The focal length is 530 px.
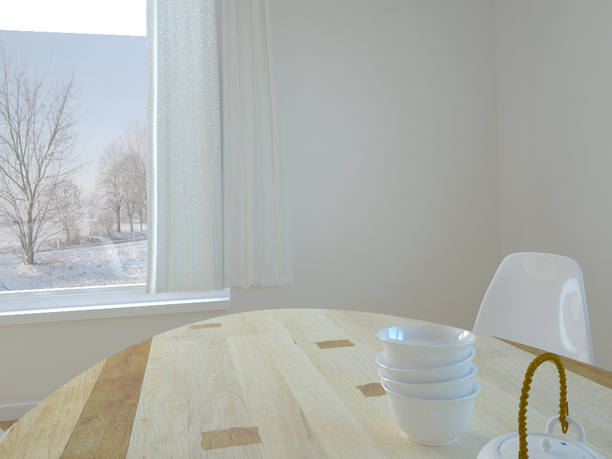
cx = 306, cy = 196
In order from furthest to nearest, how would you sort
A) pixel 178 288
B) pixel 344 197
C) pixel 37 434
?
pixel 344 197 > pixel 178 288 > pixel 37 434

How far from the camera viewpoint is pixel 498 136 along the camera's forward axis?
333 centimetres

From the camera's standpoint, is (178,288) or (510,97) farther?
(510,97)

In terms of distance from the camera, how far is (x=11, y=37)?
280 cm

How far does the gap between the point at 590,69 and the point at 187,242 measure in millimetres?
2197

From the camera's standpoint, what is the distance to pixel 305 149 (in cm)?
306

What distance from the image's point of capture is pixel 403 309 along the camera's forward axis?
10.5 feet

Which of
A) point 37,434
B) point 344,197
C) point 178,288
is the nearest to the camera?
point 37,434

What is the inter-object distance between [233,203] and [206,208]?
157mm

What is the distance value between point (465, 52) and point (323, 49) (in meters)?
0.92

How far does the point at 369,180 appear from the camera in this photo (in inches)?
124

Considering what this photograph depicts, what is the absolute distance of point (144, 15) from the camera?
9.69 ft

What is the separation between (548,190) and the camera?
2.89 meters

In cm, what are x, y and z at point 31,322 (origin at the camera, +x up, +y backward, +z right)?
(-64, -268, -139)

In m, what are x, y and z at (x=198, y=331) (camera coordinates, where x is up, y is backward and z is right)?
(-0.39, -1.51, -0.31)

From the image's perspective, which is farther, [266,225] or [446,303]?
[446,303]

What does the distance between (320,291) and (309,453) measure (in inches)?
90.8

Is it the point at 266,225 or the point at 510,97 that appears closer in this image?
the point at 266,225

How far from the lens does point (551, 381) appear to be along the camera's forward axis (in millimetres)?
1046

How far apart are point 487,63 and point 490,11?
327mm

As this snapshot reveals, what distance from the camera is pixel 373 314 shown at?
167 cm

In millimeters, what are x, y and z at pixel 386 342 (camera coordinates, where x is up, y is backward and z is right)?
(-221, -797, 122)

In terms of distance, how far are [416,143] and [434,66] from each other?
49cm
